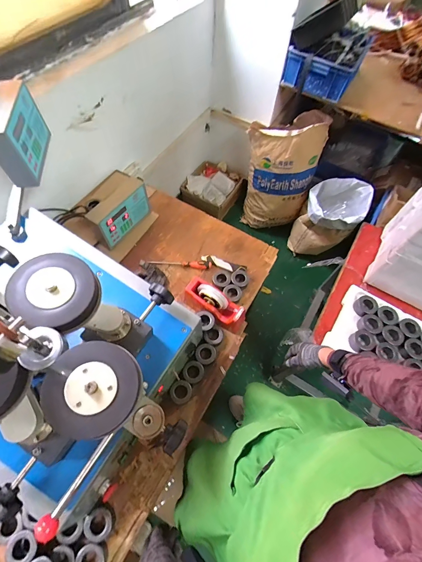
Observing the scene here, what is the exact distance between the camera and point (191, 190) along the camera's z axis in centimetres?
174.2

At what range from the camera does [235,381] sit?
1385 mm

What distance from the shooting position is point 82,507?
62.8cm

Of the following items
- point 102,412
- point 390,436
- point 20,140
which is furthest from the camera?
point 20,140

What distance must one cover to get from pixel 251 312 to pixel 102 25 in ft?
4.52

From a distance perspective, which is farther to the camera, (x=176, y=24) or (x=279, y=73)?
(x=279, y=73)

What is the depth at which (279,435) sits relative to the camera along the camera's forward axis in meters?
0.48

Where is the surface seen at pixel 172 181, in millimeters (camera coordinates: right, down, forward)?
(-232, -597, 1658)

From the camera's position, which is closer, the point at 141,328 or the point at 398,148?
the point at 141,328

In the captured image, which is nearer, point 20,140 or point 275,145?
point 20,140

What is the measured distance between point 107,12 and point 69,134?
42.5 cm

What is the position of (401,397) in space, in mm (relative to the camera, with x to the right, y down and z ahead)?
(288, 176, 419)

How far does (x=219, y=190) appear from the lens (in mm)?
1767

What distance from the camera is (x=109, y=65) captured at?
0.96 meters

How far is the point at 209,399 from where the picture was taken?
794mm

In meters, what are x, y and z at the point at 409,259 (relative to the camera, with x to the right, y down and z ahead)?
(0.548, -0.060, 0.764)

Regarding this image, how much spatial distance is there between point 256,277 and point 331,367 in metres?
0.44

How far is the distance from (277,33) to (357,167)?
1028 millimetres

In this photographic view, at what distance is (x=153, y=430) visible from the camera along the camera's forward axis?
488 millimetres

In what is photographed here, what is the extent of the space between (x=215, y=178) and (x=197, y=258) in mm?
933

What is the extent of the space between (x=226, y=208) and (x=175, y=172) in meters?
0.38

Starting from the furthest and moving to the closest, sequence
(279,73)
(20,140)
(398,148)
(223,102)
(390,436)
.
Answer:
(398,148)
(223,102)
(279,73)
(20,140)
(390,436)

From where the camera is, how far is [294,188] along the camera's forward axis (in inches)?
60.72
